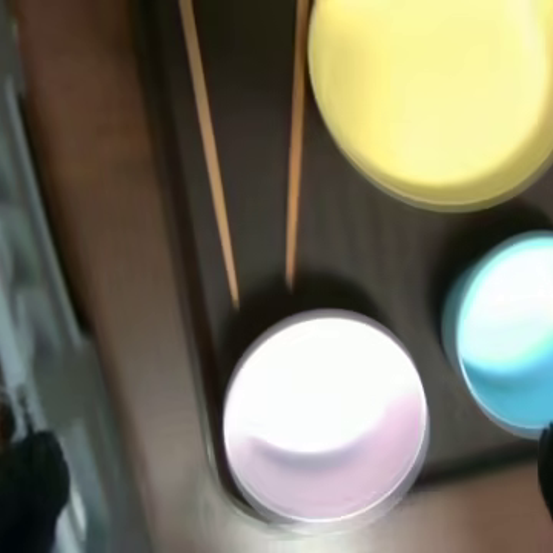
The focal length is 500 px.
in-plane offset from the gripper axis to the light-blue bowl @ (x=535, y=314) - 16.8 centimetres right, 10.5 centimetres down
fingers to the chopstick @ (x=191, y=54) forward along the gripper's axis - 26.8 centimetres
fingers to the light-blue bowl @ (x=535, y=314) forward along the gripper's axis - 23.2 centimetres
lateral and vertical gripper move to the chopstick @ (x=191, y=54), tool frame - 6.5 centimetres left, 6.1 centimetres up
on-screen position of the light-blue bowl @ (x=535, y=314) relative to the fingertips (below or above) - above
